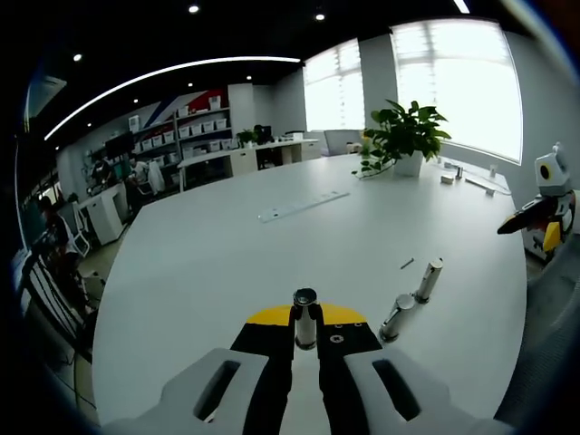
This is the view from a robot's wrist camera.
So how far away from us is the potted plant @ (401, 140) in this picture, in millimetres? The potted plant @ (401, 140) sits about 707 mm away.
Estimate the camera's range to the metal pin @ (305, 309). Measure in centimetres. 10.4 cm, roughly.
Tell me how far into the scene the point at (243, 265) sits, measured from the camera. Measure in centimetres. Estimated at 32.1 cm.
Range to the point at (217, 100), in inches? Depth: 155.6 in.
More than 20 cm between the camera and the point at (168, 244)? Yes.
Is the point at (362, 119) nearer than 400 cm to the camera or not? Yes.
